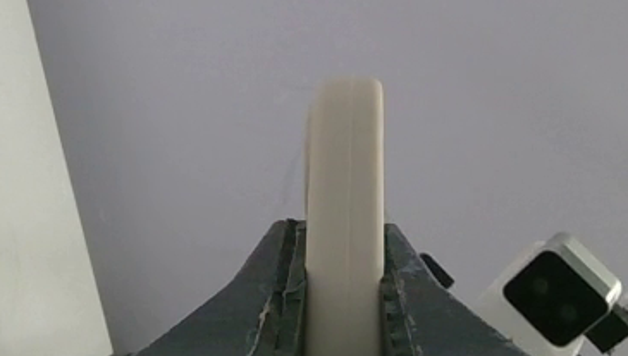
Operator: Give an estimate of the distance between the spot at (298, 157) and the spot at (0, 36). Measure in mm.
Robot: 313 millimetres.
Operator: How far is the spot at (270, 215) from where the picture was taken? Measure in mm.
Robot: 814 millimetres.
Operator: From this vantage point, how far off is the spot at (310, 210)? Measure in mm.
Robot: 110 millimetres.
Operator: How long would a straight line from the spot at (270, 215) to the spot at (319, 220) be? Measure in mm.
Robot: 708 millimetres.
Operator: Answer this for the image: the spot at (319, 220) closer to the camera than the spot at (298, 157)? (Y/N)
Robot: Y.
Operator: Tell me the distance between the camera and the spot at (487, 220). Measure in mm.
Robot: 794 millimetres.
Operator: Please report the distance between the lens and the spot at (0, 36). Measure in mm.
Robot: 701 millimetres.
